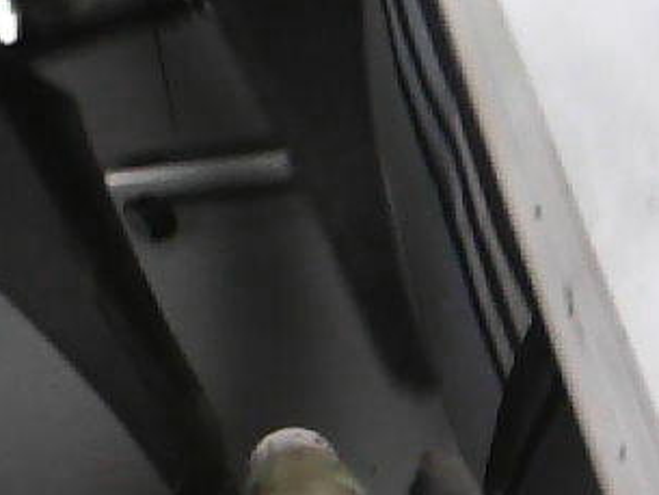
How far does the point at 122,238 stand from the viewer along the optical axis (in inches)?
5.91

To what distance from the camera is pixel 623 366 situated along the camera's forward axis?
27.3cm

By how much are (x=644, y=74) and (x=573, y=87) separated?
2.4 centimetres

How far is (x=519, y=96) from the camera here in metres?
0.330

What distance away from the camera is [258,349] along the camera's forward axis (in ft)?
3.924

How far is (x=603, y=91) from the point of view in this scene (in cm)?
30.5

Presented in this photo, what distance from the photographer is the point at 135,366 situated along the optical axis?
0.424 ft

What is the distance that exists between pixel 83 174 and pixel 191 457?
0.044 metres

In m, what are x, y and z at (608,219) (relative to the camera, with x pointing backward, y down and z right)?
(-0.291, -0.008, 0.076)

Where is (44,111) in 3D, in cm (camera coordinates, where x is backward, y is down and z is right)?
(-14.5, -1.9, -3.9)

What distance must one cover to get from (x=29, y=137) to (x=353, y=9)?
43mm

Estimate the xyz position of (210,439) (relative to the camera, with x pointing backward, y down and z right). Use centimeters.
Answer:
(-14.7, 2.7, -1.7)

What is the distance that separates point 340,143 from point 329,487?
1.76 inches

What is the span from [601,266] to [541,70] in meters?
0.072

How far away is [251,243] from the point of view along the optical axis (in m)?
1.262

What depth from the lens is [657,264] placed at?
0.903 ft

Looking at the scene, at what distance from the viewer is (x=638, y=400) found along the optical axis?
26.7 cm

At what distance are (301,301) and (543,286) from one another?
0.920 m
